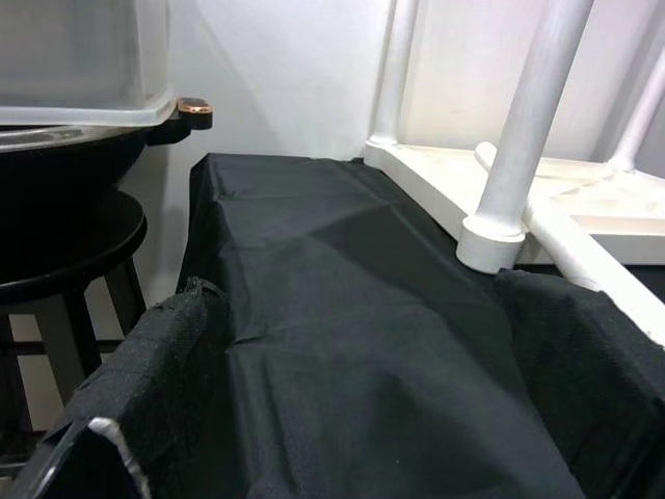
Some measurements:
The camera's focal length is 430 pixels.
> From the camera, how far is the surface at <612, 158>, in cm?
76.6 centimeters
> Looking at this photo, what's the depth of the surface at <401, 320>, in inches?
10.8 inches
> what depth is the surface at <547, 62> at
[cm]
30.9 centimeters
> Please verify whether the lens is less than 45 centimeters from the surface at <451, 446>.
yes
